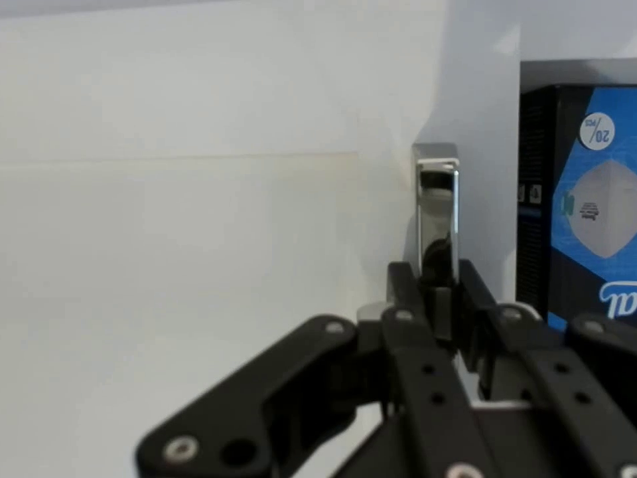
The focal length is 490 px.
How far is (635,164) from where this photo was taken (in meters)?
0.28

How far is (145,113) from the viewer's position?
8.82 inches

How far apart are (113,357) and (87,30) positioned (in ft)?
0.51

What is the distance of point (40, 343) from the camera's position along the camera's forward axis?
0.25 m

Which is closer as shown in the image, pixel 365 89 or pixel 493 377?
pixel 493 377

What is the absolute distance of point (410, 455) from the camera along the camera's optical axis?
0.258ft

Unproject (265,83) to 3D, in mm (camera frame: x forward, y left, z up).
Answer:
(215, 23, 68)

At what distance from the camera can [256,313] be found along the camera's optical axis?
231 mm

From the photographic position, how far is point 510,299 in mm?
208

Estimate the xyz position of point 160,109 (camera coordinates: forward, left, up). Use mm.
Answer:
(223, 71, 58)

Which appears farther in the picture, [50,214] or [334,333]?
[50,214]

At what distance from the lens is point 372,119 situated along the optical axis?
209mm

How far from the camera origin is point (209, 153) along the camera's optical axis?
223 mm

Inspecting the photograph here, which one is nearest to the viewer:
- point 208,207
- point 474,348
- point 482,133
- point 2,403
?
point 474,348

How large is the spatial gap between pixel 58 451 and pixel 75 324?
0.223 feet

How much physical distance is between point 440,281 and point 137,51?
0.545 feet

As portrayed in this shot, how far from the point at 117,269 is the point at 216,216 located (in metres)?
0.06

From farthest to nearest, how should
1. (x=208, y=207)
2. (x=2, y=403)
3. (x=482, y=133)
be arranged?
(x=2, y=403) → (x=208, y=207) → (x=482, y=133)

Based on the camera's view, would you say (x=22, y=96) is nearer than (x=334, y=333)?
No

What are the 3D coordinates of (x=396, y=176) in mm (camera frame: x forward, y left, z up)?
(212, -34, 27)

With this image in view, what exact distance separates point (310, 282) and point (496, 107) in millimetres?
111

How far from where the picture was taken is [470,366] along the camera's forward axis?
14.1 cm
